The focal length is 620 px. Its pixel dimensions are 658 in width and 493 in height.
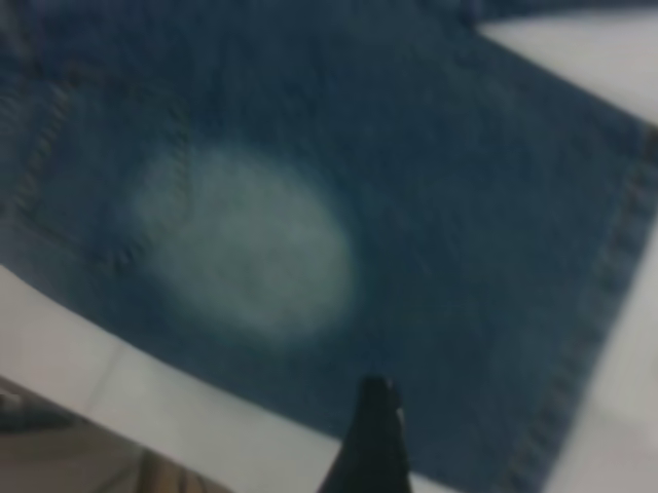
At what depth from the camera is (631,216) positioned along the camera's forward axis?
0.326 m

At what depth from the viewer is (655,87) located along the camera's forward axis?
32.9 centimetres

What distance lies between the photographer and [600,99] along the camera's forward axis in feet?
1.104
